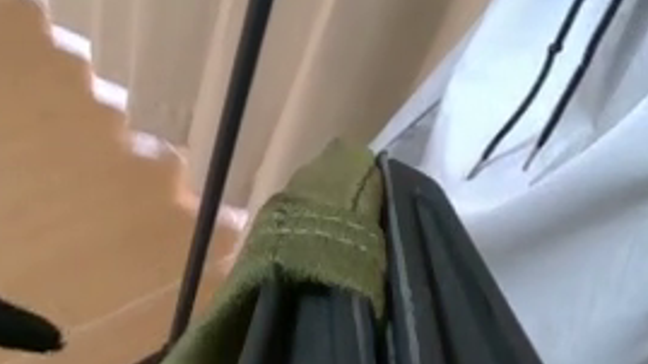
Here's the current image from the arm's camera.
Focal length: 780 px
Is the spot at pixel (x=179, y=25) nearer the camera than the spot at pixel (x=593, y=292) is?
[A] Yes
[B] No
B
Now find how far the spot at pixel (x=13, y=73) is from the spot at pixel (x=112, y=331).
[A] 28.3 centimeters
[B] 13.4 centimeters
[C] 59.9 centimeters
C
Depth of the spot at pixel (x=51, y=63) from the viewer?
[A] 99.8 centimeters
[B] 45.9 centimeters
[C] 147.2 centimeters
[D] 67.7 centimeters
C
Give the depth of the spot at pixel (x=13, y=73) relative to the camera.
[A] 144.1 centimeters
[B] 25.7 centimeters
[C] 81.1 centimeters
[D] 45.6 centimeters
A
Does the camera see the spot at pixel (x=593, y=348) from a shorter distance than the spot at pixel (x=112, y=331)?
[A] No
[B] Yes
B
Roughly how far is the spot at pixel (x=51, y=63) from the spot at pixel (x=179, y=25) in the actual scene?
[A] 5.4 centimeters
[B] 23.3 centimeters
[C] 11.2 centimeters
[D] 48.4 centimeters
D
